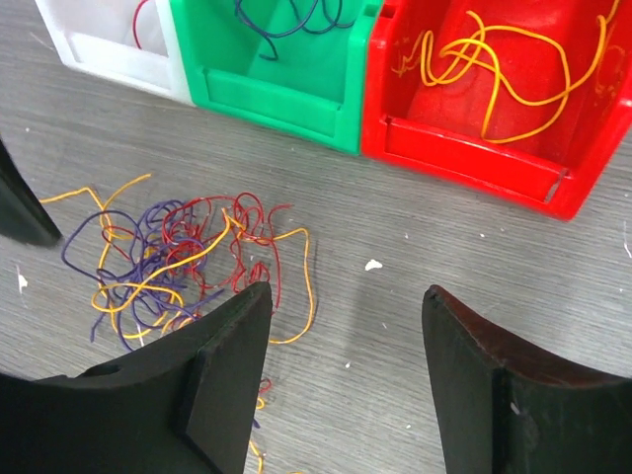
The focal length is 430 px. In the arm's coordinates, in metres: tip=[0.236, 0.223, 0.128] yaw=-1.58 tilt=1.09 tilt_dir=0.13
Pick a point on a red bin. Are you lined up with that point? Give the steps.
Red bin: pixel (539, 170)
Going straight down, the gripper lands at: (395, 308)
Offset right in the picture ≈ 0.079 m
Offset up in the picture ≈ 0.064 m
Picture right, in the arm's axes = (cos(yaw), sin(yaw)) = (cos(-1.58), sin(-1.58)) = (-0.009, -1.000)
Picture up, in the arm's axes = (-sin(yaw), cos(yaw)) = (1.000, -0.009)
Move = offset right · picture right + offset up · picture up = 0.079 · (-0.009, -1.000) + 0.064 · (1.000, -0.009) = (0.063, -0.080) m
Target = tip + move = (0.236, 0.223) + (0.063, -0.080) = (0.299, 0.143) m
Distance to move = √(0.063² + (-0.080)²) = 0.102 m
Lined up (within 0.02 m)? 0.102 ≥ 0.02, so no
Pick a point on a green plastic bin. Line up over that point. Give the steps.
Green plastic bin: pixel (297, 93)
Going straight down, the gripper lands at: (395, 308)
Offset right in the picture ≈ -0.046 m
Offset up in the picture ≈ 0.122 m
Picture right, in the arm's axes = (cos(yaw), sin(yaw)) = (cos(-1.58), sin(-1.58)) = (-0.009, -1.000)
Picture up, in the arm's axes = (-sin(yaw), cos(yaw)) = (1.000, -0.009)
Move = offset right · picture right + offset up · picture up = -0.046 · (-0.009, -1.000) + 0.122 · (1.000, -0.009) = (0.122, 0.045) m
Target = tip + move = (0.236, 0.223) + (0.122, 0.045) = (0.358, 0.268) m
Distance to move = √(0.122² + 0.045²) = 0.130 m
Lined up already (within 0.02 m)? 0.130 ≥ 0.02, so no
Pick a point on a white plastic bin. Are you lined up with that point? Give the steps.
White plastic bin: pixel (88, 24)
Going straight down, the gripper lands at: (395, 308)
Offset right in the picture ≈ -0.213 m
Offset up in the picture ≈ 0.205 m
Picture right, in the arm's axes = (cos(yaw), sin(yaw)) = (cos(-1.58), sin(-1.58)) = (-0.009, -1.000)
Picture up, in the arm's axes = (-sin(yaw), cos(yaw)) = (1.000, -0.009)
Move = offset right · picture right + offset up · picture up = -0.213 · (-0.009, -1.000) + 0.205 · (1.000, -0.009) = (0.207, 0.211) m
Target = tip + move = (0.236, 0.223) + (0.207, 0.211) = (0.443, 0.434) m
Distance to move = √(0.207² + 0.211²) = 0.296 m
Lined up (within 0.02 m)? 0.296 ≥ 0.02, so no
